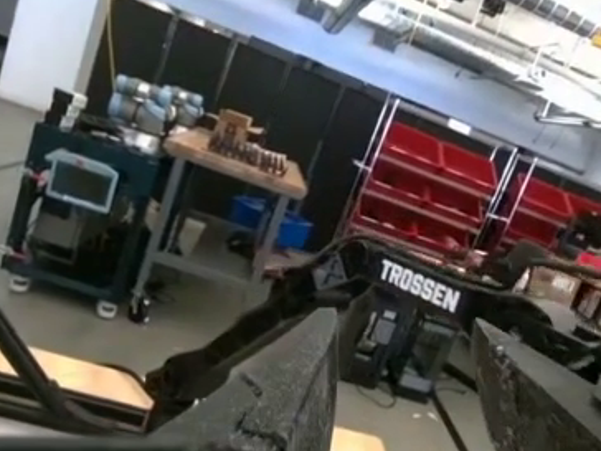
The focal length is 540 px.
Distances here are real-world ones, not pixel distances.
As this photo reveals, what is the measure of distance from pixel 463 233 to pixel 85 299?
116.03 inches

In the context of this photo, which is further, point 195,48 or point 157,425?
point 195,48

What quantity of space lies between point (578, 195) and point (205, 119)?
11.118 feet

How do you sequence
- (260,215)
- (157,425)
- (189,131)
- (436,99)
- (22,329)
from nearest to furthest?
(157,425), (22,329), (189,131), (260,215), (436,99)

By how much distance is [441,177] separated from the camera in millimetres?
4378

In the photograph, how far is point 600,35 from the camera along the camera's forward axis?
3707 mm

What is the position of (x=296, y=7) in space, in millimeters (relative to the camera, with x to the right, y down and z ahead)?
(-27, -2027, 5023)

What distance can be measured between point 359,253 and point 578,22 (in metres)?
4.16

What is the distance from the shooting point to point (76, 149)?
103.53 inches

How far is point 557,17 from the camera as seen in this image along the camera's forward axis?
387.5 centimetres

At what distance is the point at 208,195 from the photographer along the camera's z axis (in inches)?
143.79

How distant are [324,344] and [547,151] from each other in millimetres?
5430

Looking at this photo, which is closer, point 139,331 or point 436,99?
point 139,331

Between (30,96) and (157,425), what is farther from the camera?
(30,96)

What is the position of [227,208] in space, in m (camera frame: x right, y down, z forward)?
(-0.487, -0.109, 3.678)

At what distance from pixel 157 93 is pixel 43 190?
71.5cm

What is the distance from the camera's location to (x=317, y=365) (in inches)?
3.10

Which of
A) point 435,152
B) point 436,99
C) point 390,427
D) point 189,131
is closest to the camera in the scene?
point 390,427

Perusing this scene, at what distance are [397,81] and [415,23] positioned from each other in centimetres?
53.4

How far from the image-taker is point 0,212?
139.76 inches

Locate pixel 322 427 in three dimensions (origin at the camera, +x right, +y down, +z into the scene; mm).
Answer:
(4, 32, 85)

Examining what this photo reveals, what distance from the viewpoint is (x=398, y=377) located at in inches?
121.20

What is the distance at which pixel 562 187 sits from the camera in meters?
4.71
